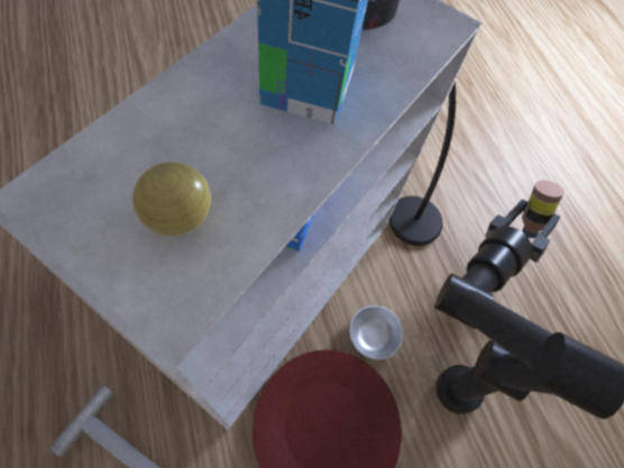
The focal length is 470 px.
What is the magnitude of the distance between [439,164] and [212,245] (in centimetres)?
55.1

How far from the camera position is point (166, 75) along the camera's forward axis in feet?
1.466

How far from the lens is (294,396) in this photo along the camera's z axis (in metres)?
0.832

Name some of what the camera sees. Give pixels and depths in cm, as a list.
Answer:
- bowl (376,332): 89.2 cm
- hammer (130,458): 75.6 cm

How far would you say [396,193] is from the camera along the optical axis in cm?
86.1

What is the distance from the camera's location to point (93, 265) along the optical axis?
0.359 m

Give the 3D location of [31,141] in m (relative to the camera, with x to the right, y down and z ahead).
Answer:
(-0.608, -0.202, 1.019)

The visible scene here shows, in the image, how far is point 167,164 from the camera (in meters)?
0.342

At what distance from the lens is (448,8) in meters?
0.525

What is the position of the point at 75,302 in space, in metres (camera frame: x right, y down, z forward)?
(-0.432, 0.123, 0.878)

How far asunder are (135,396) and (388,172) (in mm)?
566

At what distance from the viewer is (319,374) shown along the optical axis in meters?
0.848

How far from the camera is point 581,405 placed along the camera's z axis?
0.466 m
